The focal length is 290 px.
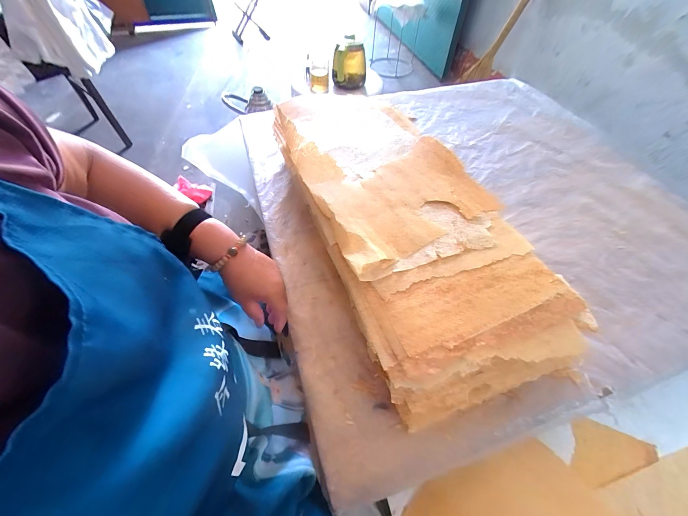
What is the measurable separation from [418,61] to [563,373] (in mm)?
2311

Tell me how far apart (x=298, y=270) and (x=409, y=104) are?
70.3 centimetres

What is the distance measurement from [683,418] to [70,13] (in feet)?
6.95

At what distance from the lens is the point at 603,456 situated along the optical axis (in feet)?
1.65

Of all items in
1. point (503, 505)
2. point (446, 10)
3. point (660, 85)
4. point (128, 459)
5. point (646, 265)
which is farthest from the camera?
point (446, 10)

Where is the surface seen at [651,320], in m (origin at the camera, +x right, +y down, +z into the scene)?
(0.551, 0.113, 0.529)

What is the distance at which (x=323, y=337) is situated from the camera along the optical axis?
50.5cm

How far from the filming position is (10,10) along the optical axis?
1.02 metres

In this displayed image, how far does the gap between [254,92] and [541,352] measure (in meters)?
1.33

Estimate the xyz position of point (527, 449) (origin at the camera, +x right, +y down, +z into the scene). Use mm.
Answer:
(277, 289, 446)

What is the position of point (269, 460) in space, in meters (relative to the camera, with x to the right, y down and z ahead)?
(-0.098, 0.265, 0.387)

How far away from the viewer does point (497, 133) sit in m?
0.85

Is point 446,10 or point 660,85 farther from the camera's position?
point 446,10

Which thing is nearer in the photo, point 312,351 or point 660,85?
point 312,351

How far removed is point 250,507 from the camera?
31.1 centimetres

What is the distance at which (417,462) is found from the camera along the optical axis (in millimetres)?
405

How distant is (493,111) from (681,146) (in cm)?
67.7

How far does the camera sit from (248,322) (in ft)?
1.67

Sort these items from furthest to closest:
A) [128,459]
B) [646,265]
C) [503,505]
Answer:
[646,265], [503,505], [128,459]

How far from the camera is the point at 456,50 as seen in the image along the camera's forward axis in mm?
1920

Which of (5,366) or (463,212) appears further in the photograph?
(463,212)

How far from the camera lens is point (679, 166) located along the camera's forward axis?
3.352 ft

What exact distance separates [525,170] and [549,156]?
4.43 inches
